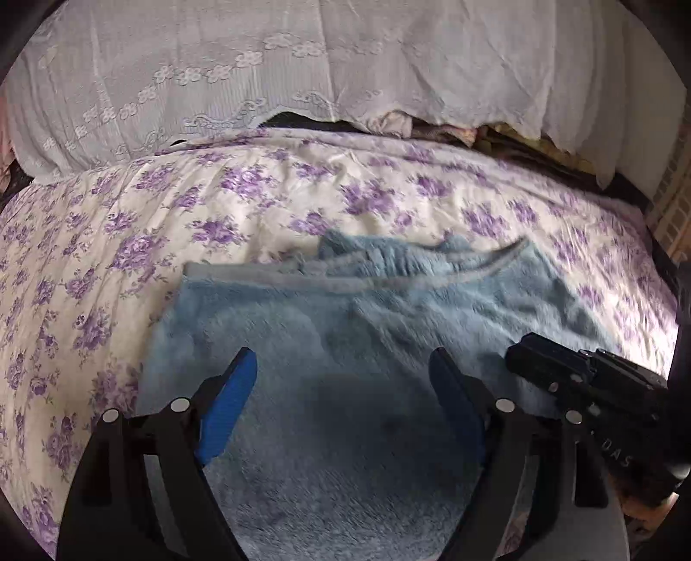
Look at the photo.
Check if the blue fleece garment at (x=345, y=366) is closer to camera than the spot at (x=342, y=71).
A: No
B: Yes
-> B
Find the depth of the paler trimmed hem at (x=275, y=277).
A: 6.2 inches
B: 3.7 inches
-> A
Which object lies further away from the lens, the floral bedspread at (x=130, y=241) or the spot at (x=313, y=303)?
A: the floral bedspread at (x=130, y=241)
B: the spot at (x=313, y=303)
-> A
What is the depth value of the spot at (x=260, y=187)?
A: 12.2 inches
B: 26.7 inches
C: 58.4 inches
D: 127.8 inches
-> A
checking depth order, the spot at (x=389, y=172) or the spot at (x=418, y=338) nearer the camera?
A: the spot at (x=418, y=338)
B: the spot at (x=389, y=172)
-> A
